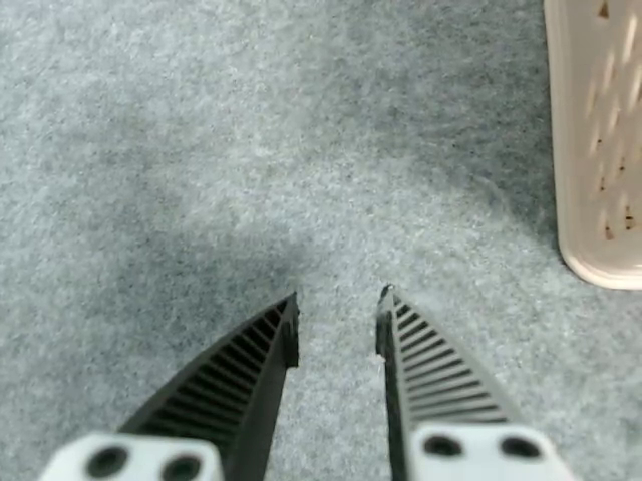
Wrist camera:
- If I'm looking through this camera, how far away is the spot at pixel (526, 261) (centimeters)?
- About 17.7 cm.
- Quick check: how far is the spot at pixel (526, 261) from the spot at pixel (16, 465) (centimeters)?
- Estimated: 23.6 cm.
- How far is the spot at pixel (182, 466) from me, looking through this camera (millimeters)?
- Roughly 72 mm from the viewpoint.
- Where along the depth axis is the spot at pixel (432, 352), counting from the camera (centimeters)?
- 10.0 cm from the camera.
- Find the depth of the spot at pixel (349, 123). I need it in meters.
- It's roughly 0.205 m from the lens.
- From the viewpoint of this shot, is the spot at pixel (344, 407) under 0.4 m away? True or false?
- true
